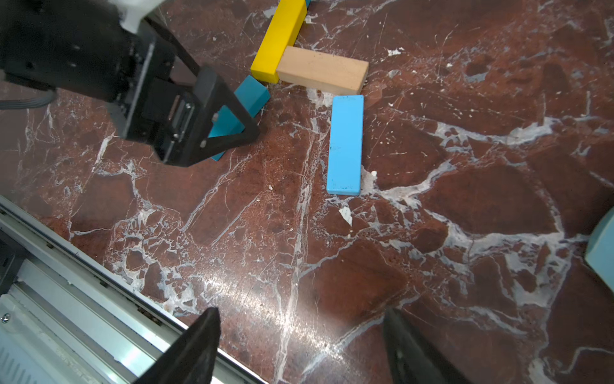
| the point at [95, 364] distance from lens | 0.218 m |
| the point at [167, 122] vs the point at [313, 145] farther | the point at [313, 145] |
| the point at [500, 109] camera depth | 0.185 m |
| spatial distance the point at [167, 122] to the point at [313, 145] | 0.125 m |
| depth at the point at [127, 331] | 0.220 m |
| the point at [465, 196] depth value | 0.177 m |
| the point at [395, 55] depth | 0.217 m |
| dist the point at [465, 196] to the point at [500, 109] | 0.078 m |
